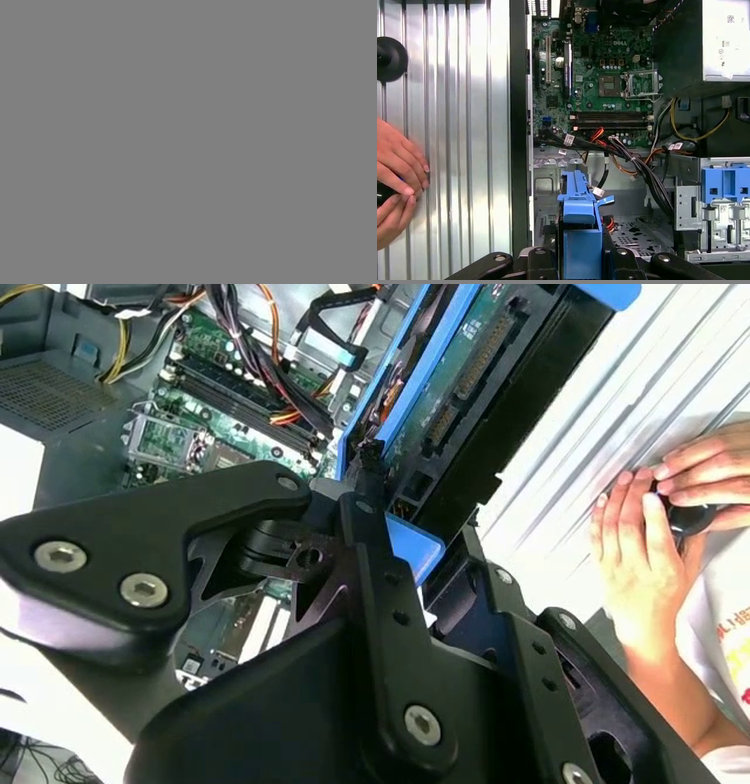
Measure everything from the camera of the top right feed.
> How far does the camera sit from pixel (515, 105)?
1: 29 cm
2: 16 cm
1
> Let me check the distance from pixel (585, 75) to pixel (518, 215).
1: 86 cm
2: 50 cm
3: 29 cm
3
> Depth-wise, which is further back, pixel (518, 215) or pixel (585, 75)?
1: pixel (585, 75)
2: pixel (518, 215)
1
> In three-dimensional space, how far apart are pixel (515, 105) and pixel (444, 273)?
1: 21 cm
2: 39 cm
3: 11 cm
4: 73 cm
2
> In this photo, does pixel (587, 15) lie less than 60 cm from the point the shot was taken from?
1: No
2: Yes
2
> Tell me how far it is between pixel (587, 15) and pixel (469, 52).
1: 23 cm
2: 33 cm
1
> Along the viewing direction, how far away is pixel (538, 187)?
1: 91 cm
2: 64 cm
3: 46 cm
3
